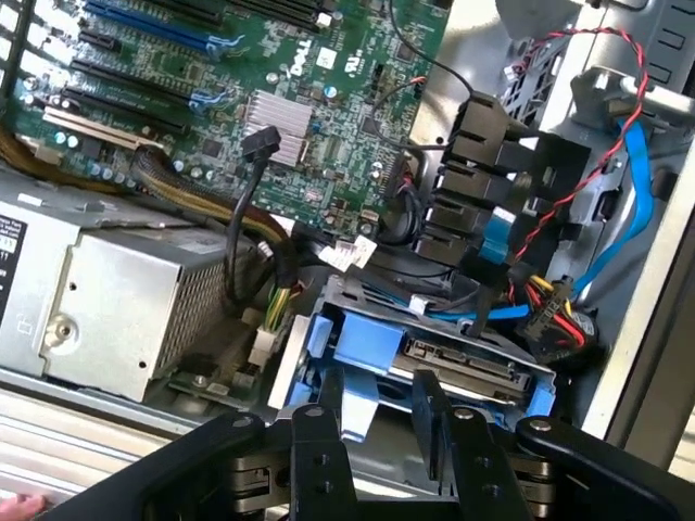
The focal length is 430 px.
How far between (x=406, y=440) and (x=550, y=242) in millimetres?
138

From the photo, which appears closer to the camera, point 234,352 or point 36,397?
point 36,397

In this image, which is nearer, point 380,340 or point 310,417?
point 310,417

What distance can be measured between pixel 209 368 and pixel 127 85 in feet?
0.731

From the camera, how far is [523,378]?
0.200 metres

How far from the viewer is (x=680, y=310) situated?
0.177 metres

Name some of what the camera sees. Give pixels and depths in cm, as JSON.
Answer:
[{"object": "disk", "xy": [467, 370], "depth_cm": 20.0}]

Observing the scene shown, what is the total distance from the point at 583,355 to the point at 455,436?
133 mm

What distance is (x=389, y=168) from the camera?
32.1 centimetres

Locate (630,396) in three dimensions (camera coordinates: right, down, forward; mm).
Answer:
(121, 56, 181)

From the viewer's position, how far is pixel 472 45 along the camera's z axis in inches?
12.80

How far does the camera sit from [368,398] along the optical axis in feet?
0.640

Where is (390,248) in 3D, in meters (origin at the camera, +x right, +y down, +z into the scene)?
(0.034, -0.013, 0.334)

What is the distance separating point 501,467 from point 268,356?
181 mm

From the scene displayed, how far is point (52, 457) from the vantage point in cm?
36.2

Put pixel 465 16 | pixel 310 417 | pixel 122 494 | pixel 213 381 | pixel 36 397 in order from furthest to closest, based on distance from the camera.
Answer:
pixel 465 16 → pixel 213 381 → pixel 36 397 → pixel 310 417 → pixel 122 494

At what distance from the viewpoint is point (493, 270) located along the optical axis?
13.9 centimetres

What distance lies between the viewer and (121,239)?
0.616 ft
